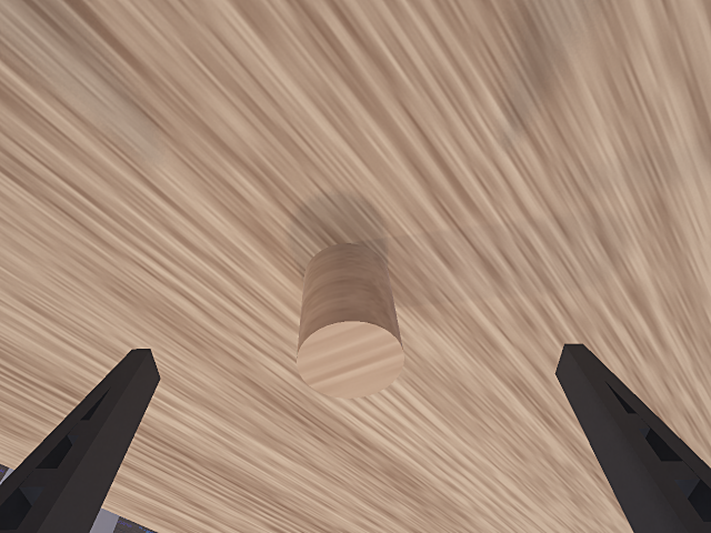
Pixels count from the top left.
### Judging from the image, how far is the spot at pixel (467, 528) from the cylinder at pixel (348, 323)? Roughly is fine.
around 9 inches

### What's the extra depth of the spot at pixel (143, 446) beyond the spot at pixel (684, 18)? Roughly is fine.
around 4 inches

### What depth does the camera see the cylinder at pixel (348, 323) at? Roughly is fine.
around 5 inches

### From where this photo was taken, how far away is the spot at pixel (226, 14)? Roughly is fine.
around 5 inches

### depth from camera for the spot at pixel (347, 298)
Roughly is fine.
around 6 inches

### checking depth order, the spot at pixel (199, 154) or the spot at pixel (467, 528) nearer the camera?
the spot at pixel (199, 154)

